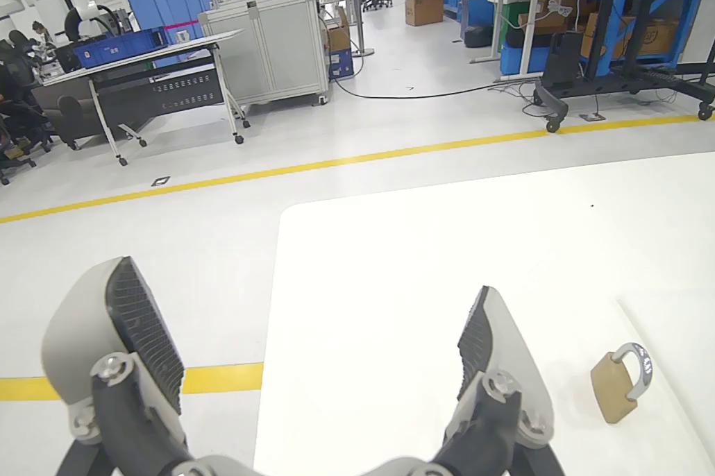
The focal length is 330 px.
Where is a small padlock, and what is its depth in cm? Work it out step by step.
Location: (614, 391)
Opposite edges: (608, 351), (636, 406)
Span in the image = sqrt((636 - 608)^2 + (406 - 351)^2) = 62 px
Real span: about 4.1 cm
Depth = focal length * real span / span in the image = 330 * 4.1 / 62 = 21.8 cm
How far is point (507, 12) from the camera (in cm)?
259.8
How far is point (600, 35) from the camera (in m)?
1.922
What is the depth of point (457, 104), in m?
2.374
